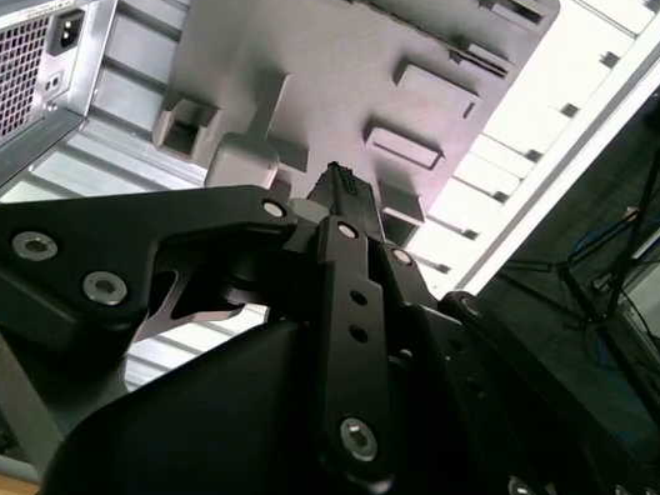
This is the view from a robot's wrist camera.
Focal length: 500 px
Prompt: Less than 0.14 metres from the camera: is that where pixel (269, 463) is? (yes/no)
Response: yes

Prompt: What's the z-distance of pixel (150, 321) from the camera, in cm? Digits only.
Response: 9.4

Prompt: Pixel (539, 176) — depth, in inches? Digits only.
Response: 15.2

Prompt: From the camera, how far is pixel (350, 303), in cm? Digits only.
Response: 9.3

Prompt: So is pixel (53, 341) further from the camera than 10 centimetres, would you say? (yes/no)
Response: no

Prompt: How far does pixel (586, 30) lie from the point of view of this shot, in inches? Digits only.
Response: 12.9

